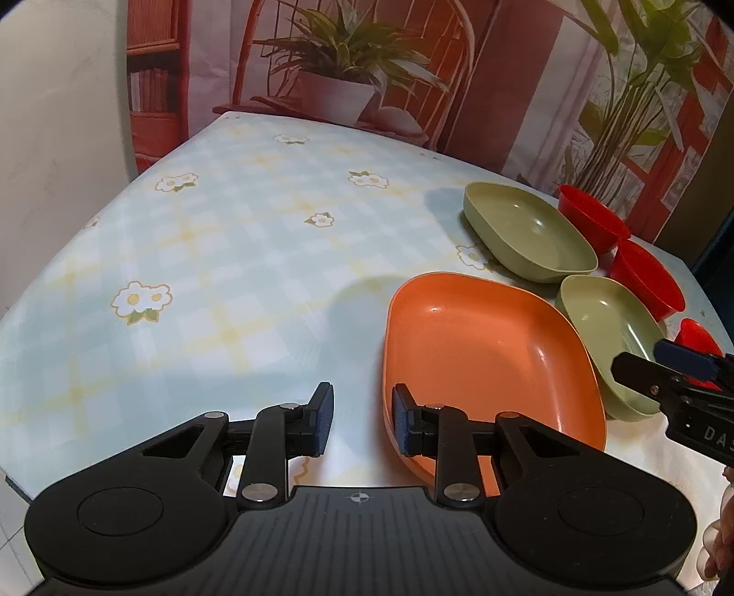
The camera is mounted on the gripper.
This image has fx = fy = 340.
Q1. In terms of distance from the camera, does point x=219, y=371 exceed point x=227, y=277? True or false?
A1. false

Q2. Estimate depth: point x=260, y=260.
A2. The image puts point x=260, y=260 at a depth of 9.8 in.

Q3. Is point x=124, y=445 or is point x=377, y=299 the farther one from the camera?
A3. Between point x=377, y=299 and point x=124, y=445, the one that lies farther from the camera is point x=377, y=299.

Q4. Is point x=614, y=337 more distant from the camera than 5 in? True or false?
A4. true

Q5. Quick one: depth of point x=375, y=113?
A5. In this image, the depth of point x=375, y=113 is roughly 21.2 in.

Q6. Taking depth into account, what's the distance between point x=124, y=445 and point x=377, y=299?
A6. A straight line from point x=124, y=445 to point x=377, y=299 would be 7.5 in long.

Q7. dist point x=219, y=371 to point x=614, y=337?
A7. A string stretched from point x=219, y=371 to point x=614, y=337 would measure 13.4 in.

